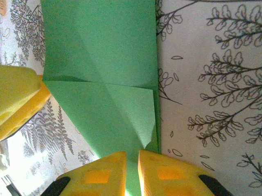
**Question:** what correction lines the end effector up with the paper at (102, 61)? horizontal and vertical
Measure in centimetres. Tell me briefly.
**Answer:** Shift it 1.8 centimetres left and 5.2 centimetres up.

**Question:** what's the forward distance to the paper at (102, 61) from the fingertips along the gripper's axis
Measure in centimetres. Tell me briefly.
**Answer:** About 2.2 centimetres.

